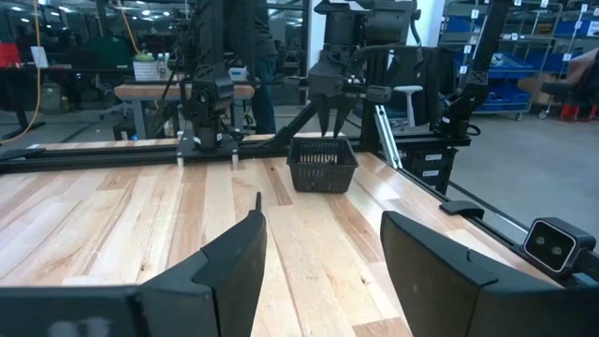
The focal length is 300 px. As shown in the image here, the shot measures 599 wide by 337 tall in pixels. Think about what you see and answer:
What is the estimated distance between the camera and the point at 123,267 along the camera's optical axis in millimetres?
325

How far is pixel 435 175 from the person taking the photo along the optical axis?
2.506 ft

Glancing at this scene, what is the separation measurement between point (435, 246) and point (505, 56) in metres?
5.652

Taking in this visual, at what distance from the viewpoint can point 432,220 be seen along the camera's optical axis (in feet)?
1.404

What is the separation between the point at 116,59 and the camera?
322.0 centimetres

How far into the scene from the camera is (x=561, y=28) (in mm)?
4337

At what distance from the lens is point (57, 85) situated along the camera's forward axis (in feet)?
11.612

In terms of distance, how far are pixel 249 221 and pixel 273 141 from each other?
0.575 m

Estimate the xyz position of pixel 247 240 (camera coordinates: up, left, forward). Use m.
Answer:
(-0.018, 0.014, 0.079)

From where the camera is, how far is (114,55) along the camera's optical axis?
320.8cm

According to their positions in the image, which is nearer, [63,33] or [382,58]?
[382,58]

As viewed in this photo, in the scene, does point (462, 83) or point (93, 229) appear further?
point (462, 83)

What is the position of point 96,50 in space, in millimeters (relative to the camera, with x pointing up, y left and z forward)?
(1279, 2158, 3163)

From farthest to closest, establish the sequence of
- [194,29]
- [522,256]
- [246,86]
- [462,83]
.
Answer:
[246,86] → [462,83] → [194,29] → [522,256]

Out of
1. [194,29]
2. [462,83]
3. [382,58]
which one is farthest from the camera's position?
[462,83]

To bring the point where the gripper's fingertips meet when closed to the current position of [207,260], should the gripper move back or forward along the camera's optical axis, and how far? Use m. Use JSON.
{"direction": "back", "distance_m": 0.042}

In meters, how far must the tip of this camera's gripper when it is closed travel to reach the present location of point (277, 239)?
0.280

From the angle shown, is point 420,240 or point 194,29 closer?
point 420,240

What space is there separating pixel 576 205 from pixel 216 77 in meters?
2.777

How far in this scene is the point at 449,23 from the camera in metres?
3.720

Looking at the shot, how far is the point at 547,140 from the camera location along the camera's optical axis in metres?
3.780

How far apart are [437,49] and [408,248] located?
3125mm

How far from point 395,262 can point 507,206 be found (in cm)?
255.7

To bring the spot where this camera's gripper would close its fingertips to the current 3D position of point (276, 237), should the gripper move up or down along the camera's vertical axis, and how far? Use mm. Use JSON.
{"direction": "down", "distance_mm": 64}

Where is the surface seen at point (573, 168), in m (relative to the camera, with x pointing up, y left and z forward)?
(0.032, -2.660, 2.931)

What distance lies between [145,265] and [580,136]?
539.6cm

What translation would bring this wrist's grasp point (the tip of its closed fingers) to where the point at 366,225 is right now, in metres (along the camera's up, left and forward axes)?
(-0.054, -0.079, 0.305)
